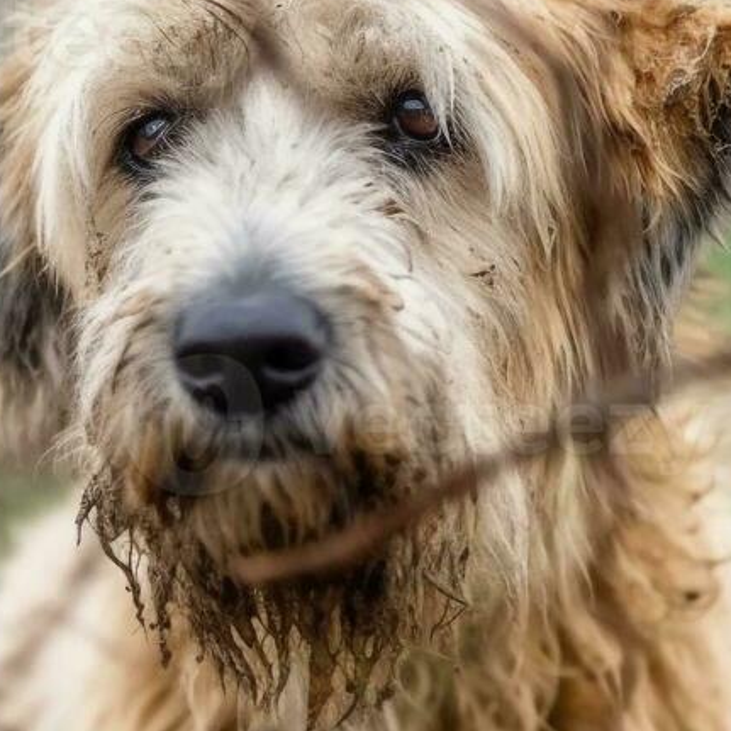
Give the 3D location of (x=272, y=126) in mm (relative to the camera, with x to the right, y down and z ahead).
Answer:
(-112, -285, 2406)

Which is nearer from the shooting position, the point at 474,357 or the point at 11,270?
the point at 474,357

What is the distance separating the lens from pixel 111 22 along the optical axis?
2517mm

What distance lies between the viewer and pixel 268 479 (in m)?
2.12

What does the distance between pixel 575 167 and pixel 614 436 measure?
0.35 metres

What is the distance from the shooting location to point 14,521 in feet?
16.5

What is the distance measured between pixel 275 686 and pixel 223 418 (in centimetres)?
43

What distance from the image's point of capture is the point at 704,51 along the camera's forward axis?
2.51 meters

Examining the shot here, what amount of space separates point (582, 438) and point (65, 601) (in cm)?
75

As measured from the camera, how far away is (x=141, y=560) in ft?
7.81

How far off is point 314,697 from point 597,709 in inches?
15.9

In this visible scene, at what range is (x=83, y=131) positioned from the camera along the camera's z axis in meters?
2.54

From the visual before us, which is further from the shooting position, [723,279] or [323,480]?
[723,279]

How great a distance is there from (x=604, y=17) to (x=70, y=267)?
30.0 inches

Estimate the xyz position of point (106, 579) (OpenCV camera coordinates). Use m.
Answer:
(-0.37, 0.30, 2.81)

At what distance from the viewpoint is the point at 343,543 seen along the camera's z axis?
1511mm

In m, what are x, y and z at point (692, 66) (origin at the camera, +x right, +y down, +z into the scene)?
(0.40, -0.37, 2.49)

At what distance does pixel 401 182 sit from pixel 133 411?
49 cm

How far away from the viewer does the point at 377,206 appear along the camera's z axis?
7.77 ft

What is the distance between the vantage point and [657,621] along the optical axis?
260cm
